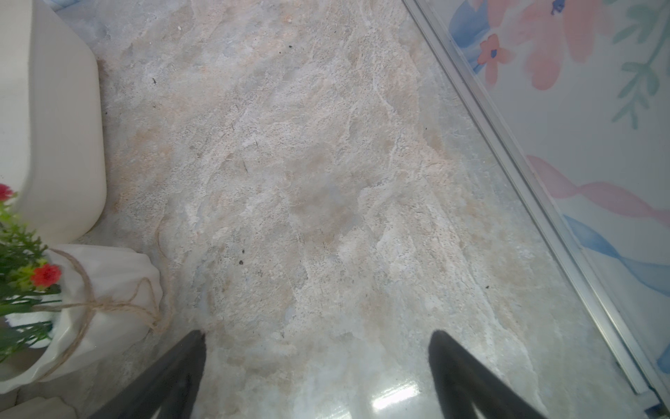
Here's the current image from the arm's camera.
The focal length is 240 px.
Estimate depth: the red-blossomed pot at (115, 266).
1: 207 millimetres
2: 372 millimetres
1: 207 millimetres

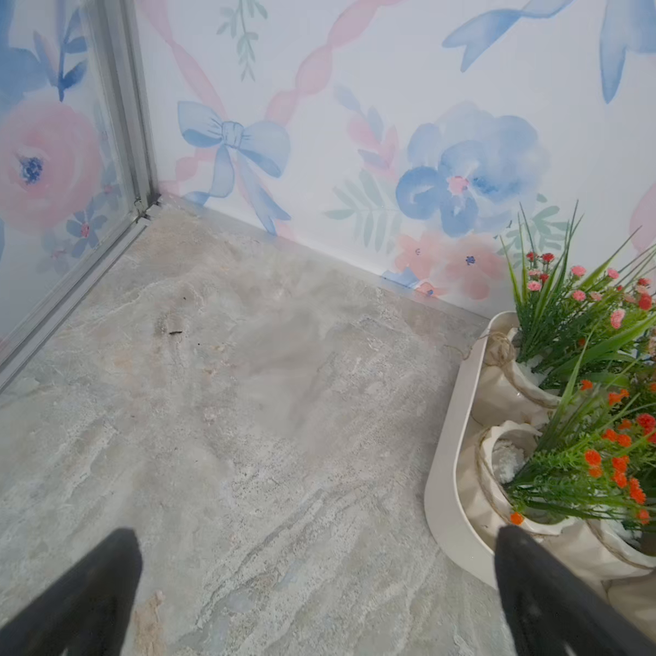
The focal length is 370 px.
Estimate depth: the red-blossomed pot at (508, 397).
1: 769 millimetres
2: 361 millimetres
2: 361 millimetres

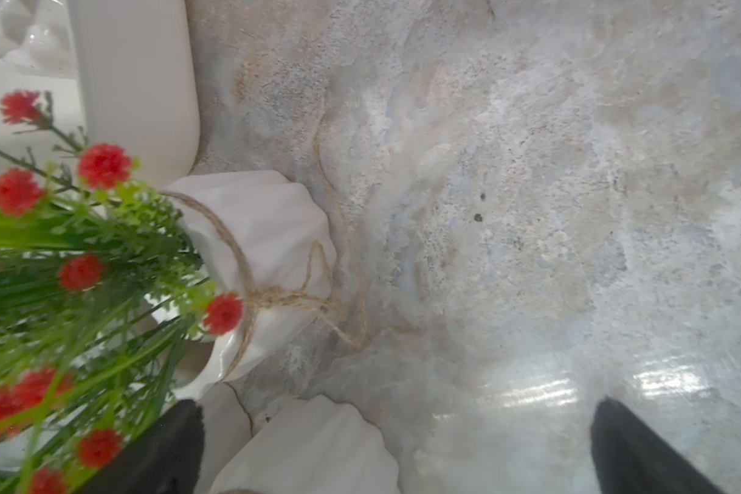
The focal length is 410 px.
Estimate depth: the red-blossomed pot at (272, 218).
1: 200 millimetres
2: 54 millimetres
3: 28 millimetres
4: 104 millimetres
1: 200 millimetres

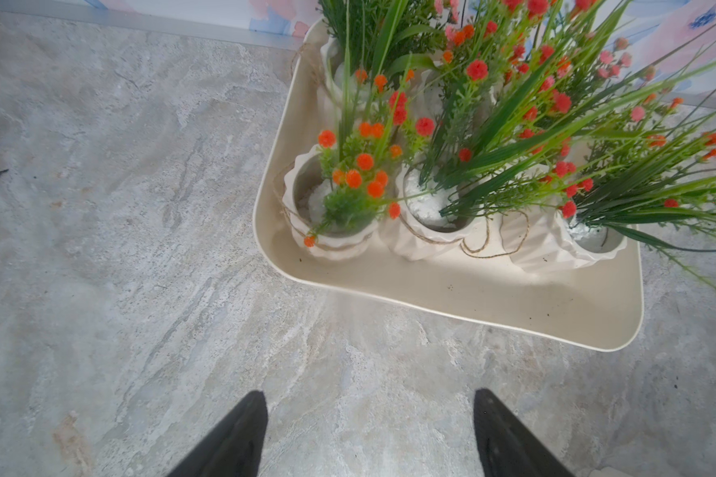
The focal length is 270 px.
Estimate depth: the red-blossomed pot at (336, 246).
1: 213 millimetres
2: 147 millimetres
1: 213 millimetres

